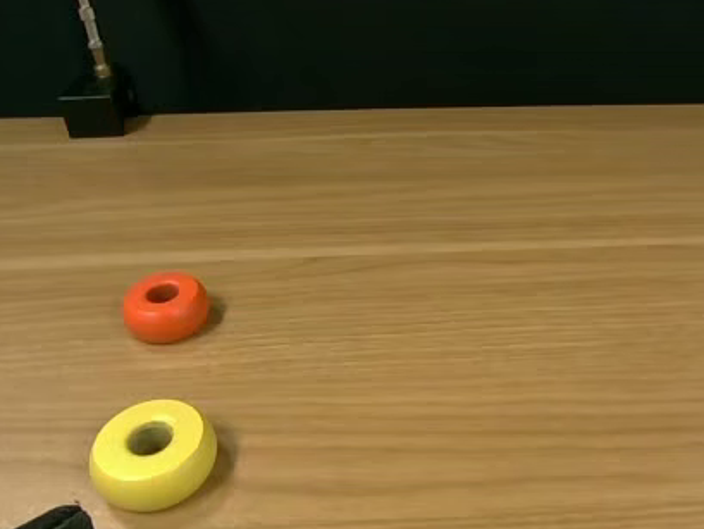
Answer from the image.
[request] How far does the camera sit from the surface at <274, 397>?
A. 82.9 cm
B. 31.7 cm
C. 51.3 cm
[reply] B
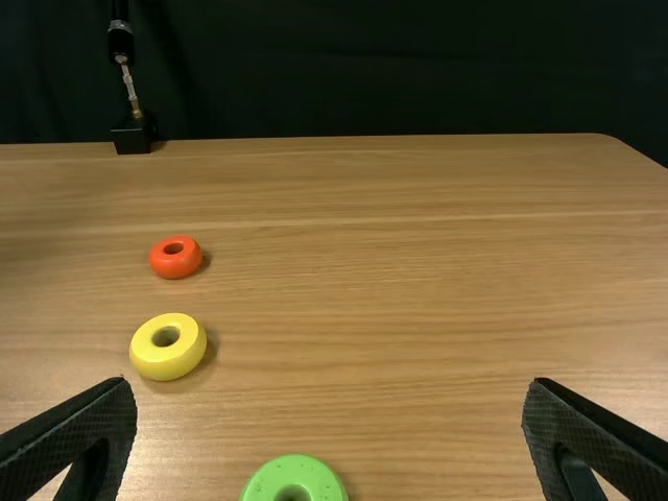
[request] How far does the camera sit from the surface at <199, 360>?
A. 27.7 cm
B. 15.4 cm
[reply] A
